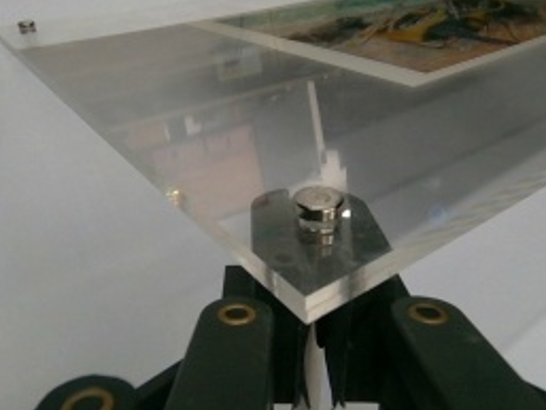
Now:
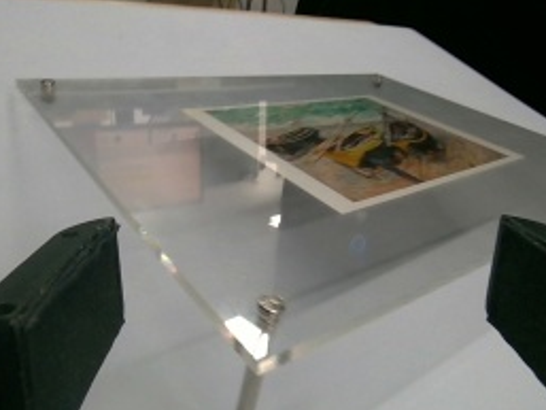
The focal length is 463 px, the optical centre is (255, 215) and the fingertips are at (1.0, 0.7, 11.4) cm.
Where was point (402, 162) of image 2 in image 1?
[482, 30]
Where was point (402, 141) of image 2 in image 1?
[475, 12]
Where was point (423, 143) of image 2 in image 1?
[505, 10]
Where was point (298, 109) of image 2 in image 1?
[332, 5]
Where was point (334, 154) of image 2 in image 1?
[387, 34]
